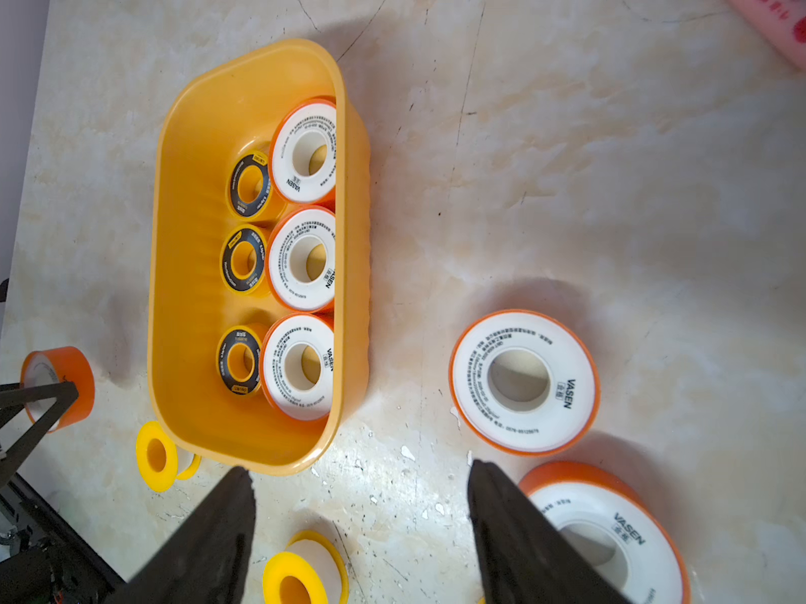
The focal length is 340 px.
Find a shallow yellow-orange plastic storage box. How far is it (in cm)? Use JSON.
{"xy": [226, 113], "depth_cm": 27.2}
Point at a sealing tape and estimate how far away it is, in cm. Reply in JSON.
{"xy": [522, 367], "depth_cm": 20.2}
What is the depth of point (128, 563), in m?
0.352
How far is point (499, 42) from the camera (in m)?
0.218
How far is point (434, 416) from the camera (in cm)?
22.3
